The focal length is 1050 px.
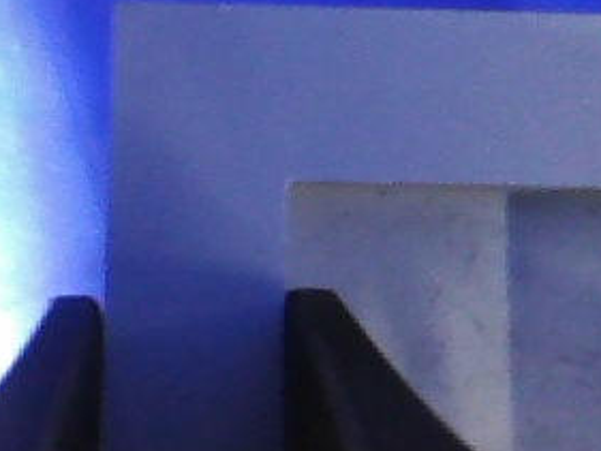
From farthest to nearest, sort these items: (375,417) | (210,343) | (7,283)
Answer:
(7,283)
(210,343)
(375,417)

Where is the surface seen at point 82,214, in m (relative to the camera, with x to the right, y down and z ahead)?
(-0.044, -0.002, 0.212)

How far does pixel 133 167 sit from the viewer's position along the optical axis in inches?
4.45

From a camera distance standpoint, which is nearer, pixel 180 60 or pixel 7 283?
pixel 180 60

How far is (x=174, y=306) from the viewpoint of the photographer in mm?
113

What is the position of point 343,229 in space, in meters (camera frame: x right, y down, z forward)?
(0.005, 0.000, 0.125)

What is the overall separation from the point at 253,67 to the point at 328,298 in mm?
26

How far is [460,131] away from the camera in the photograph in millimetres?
118

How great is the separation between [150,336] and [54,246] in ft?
0.343

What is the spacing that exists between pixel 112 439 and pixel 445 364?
4.0 centimetres

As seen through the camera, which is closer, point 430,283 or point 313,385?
point 313,385

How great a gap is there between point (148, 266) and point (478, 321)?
0.041 metres

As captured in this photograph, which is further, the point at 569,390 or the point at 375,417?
the point at 569,390

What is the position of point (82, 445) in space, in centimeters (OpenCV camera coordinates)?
(-2.0, 2.0, 9.8)

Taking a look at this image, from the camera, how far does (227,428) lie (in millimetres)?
112

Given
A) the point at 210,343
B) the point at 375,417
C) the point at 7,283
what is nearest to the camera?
the point at 375,417

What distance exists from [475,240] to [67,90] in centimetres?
11.4

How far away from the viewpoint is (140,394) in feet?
0.365

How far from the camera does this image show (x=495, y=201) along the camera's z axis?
0.129 m

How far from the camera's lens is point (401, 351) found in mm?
127

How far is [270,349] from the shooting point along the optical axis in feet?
0.374

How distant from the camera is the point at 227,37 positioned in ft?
0.377
